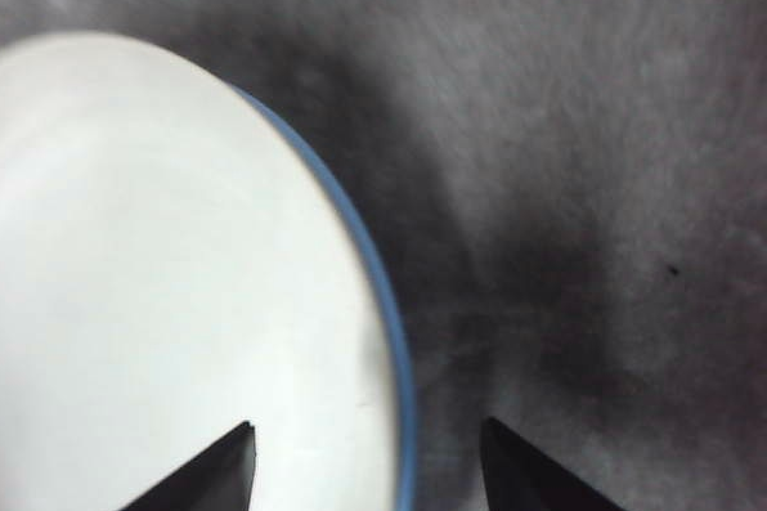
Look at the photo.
[request] How far ahead, along the approach direction, is the white plate near (138, 317) from the gripper fingers in millimeters?
[reply] 66
[request] In which direction and by how much should the end effector translate sideways to align with the white plate near (138, 317) in millimeters? Positive means right.
[reply] -73
